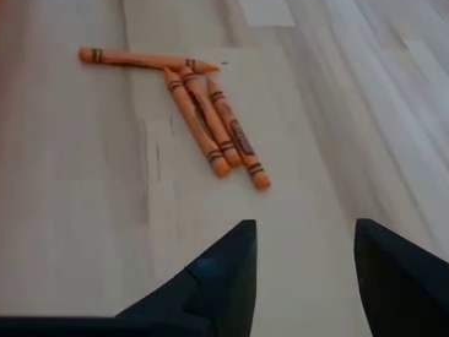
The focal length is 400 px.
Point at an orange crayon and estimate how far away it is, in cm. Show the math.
Pixel: (92, 55)
Edges: (78, 54), (219, 66)
Span in the image = √((219 − 78)² + (66 − 54)²) = 142 px
Real span ≈ 9.3 cm
Depth = focal length × real span ÷ span in the image = 400 × 9.3 ÷ 142 = 26.2 cm
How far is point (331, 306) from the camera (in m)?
0.203
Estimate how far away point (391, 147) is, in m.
0.275
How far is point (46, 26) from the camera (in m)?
0.278
